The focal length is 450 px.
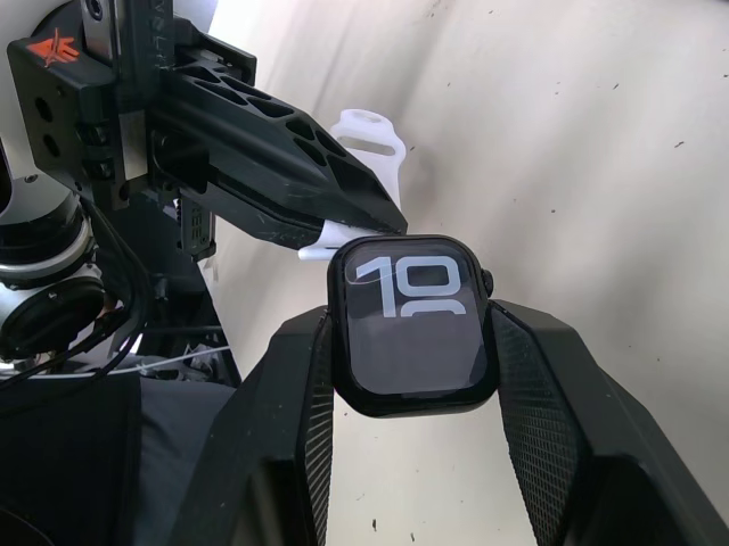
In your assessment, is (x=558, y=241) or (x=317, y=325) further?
(x=558, y=241)

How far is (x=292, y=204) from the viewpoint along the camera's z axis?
108 millimetres

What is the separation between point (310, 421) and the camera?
0.06 meters

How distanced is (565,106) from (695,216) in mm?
53

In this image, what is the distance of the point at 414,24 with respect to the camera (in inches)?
8.44

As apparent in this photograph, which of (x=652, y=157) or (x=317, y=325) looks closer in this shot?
(x=317, y=325)

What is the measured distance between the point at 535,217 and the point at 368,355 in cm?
7.6

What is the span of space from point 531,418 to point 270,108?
3.65 inches

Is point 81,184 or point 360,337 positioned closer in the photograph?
point 360,337

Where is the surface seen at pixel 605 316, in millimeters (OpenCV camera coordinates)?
(62, 12, 113)

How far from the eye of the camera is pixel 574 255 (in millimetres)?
123

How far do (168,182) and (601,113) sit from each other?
0.12 m

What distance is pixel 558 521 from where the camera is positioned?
2.51 inches

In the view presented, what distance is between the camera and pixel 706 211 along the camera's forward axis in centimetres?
10.1

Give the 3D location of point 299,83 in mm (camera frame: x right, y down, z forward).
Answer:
(-44, -131, 313)

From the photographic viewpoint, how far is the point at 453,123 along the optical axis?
175mm

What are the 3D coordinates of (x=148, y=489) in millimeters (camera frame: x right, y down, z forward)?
(-273, 282, 570)

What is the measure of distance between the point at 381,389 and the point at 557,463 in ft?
0.12

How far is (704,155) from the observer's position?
0.340ft

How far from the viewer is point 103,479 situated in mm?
525
